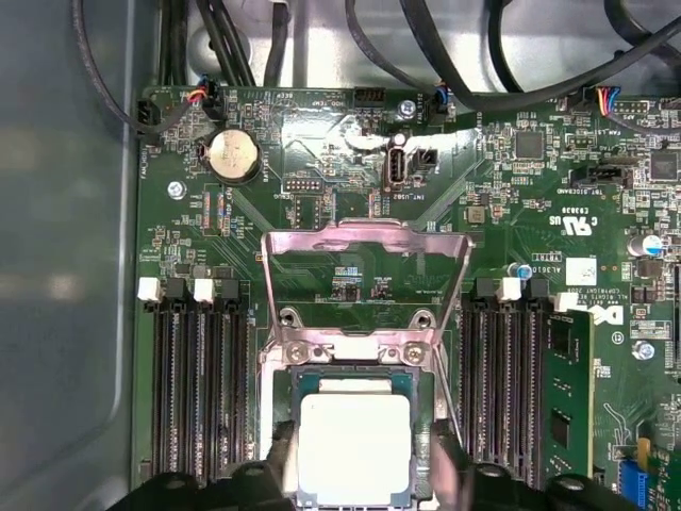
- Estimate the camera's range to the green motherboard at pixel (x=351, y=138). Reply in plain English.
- Approximately 177 mm.
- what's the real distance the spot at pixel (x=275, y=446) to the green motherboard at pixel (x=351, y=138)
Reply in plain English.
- approx 121 mm
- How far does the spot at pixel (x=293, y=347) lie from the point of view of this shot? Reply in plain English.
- 168 mm from the camera.
